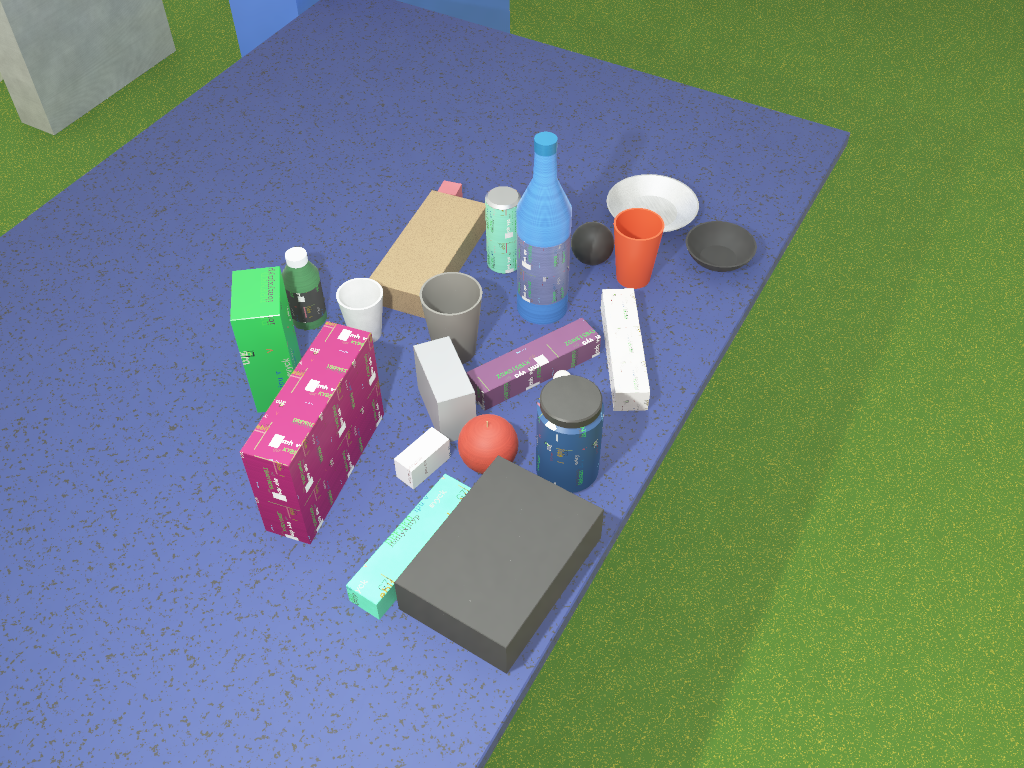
range to the cup at (x=636, y=251) = 5 ft
camera-to-plate at (x=655, y=198) distance = 6 ft
nearer to lens (the point at (x=306, y=318) / the point at (x=443, y=120)) = the point at (x=306, y=318)
viewer distance to the point at (x=555, y=562) = 4 ft
closer one (the point at (x=250, y=624), the point at (x=261, y=397)) = the point at (x=250, y=624)
nearest to cam (the point at (x=474, y=245)|the box at (x=422, y=458)) = the box at (x=422, y=458)
measured depth of the point at (x=404, y=34) = 7 ft
